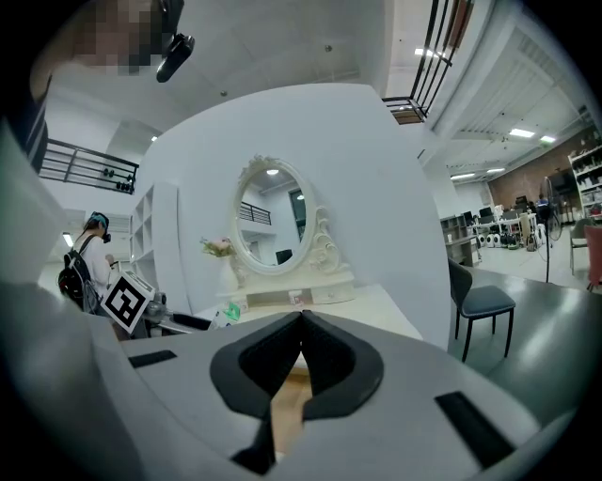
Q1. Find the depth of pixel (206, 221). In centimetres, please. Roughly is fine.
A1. It's about 94 cm away.

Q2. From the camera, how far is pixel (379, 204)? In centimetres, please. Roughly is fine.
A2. 63 cm from the camera.

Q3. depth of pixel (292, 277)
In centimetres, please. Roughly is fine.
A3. That's 69 cm.

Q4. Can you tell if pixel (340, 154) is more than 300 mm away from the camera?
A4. yes

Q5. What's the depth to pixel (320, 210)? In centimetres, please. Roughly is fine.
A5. Depth: 66 cm.

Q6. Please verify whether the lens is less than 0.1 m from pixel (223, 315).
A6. no

